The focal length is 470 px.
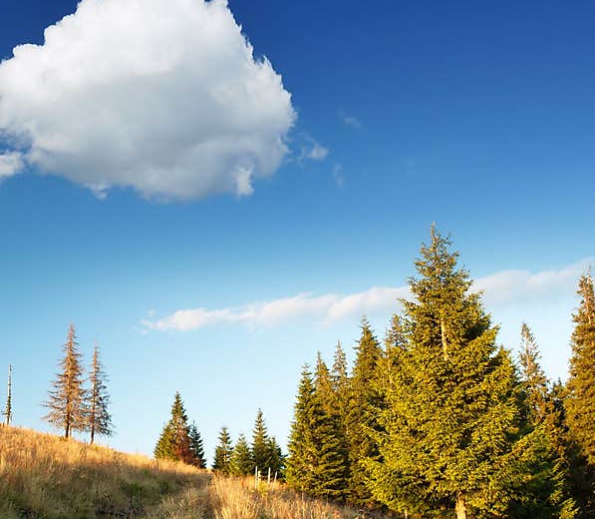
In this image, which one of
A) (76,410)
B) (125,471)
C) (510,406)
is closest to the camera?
(125,471)

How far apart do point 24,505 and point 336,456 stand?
26837mm

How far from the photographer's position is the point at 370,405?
27.0m

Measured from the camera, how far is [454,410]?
55.5ft

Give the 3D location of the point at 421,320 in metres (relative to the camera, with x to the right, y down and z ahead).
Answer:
(5.03, 2.63, 19.66)

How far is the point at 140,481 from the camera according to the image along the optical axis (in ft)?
39.5

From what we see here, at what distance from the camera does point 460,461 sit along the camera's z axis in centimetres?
1596

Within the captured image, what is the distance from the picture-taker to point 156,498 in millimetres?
11266

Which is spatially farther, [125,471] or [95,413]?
[95,413]

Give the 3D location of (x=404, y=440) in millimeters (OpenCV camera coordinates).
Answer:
(3905, 6781, 17361)

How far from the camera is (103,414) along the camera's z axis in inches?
1705

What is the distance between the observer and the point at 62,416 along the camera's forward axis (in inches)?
1617

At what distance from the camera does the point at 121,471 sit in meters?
12.2

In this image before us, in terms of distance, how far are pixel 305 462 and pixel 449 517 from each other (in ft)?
44.9

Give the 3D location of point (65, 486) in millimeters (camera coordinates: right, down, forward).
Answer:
(-4692, 4611, 8908)

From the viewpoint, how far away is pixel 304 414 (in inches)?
1262

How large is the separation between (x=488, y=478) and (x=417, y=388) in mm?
3771

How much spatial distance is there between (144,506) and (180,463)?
1173 cm

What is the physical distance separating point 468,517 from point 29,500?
56.9ft

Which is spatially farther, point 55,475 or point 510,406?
point 510,406

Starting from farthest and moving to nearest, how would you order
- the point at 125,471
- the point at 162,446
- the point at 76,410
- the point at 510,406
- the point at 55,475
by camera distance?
1. the point at 162,446
2. the point at 76,410
3. the point at 510,406
4. the point at 125,471
5. the point at 55,475

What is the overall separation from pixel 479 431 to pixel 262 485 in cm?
784
